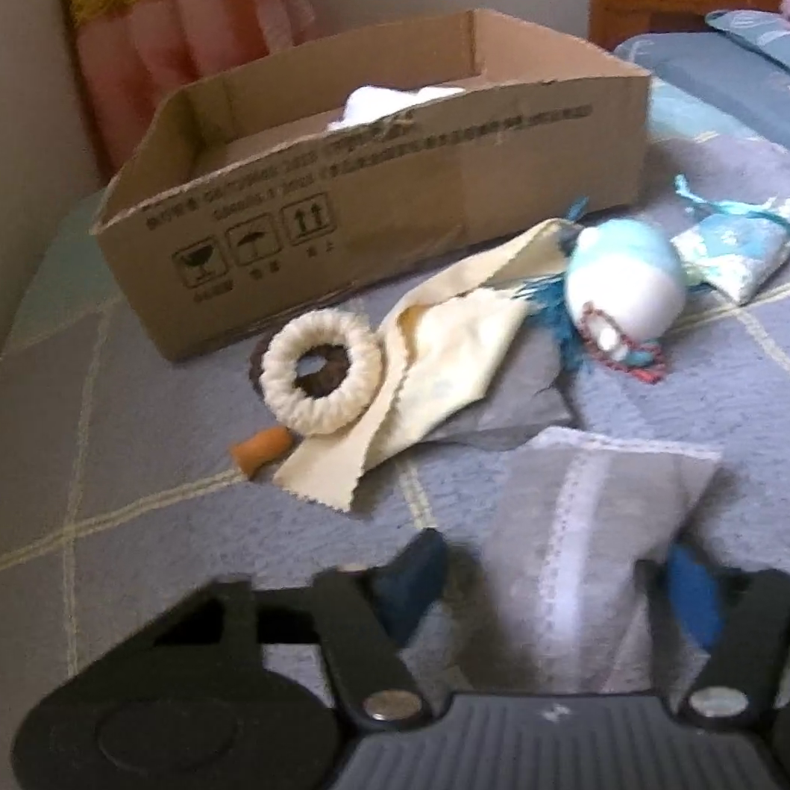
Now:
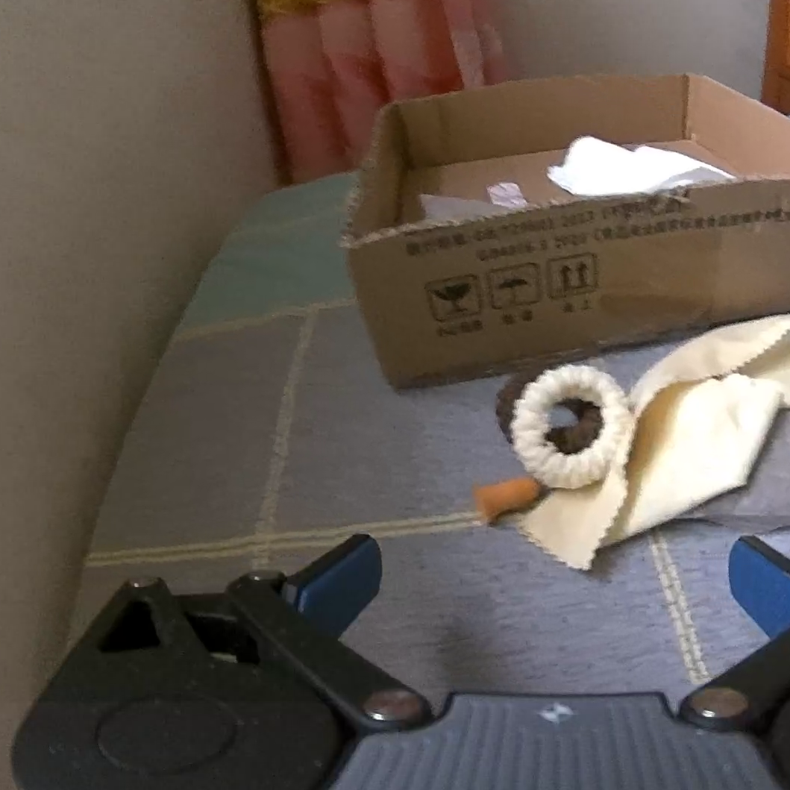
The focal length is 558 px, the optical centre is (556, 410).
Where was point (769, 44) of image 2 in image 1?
out of view
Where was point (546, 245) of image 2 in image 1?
[275, 193]
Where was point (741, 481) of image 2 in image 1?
[479, 394]
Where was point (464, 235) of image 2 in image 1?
[194, 199]
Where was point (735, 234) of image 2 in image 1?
[474, 148]
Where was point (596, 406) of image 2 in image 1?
[343, 347]
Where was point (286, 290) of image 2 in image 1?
[89, 291]
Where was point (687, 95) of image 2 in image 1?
[473, 31]
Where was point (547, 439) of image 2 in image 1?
[295, 385]
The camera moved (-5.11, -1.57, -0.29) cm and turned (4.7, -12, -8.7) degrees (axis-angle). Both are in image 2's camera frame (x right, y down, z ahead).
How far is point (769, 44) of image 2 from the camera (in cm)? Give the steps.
Same point in image 1: out of view, so can't triangulate
Estimated depth ≈ 92.1 cm
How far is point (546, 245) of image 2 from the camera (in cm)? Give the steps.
Same point in image 1: (275, 193)
Lens distortion: too large to triangulate
Estimated depth ≈ 20.9 cm
